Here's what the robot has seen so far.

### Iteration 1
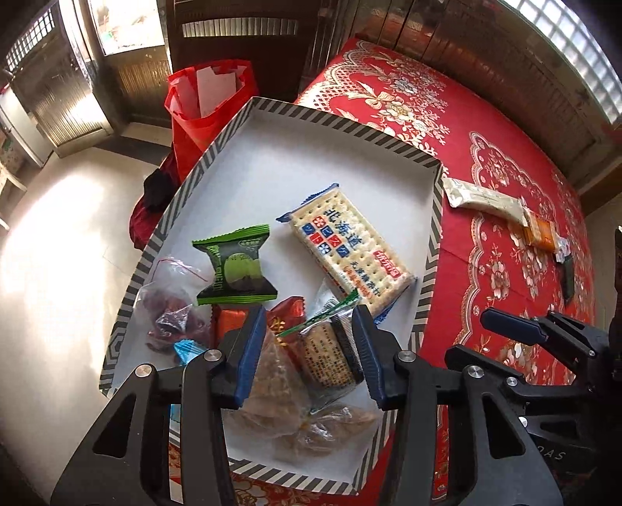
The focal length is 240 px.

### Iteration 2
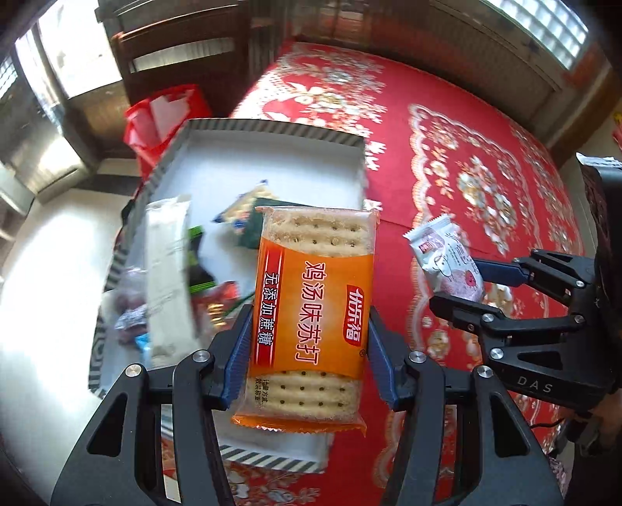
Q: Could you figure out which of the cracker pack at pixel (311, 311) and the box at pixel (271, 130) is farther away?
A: The box.
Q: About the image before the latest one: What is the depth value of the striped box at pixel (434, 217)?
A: About 0.206 m.
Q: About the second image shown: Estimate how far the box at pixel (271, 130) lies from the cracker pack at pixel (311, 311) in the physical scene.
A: About 0.232 m.
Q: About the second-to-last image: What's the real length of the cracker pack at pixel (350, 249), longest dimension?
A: About 0.110 m.
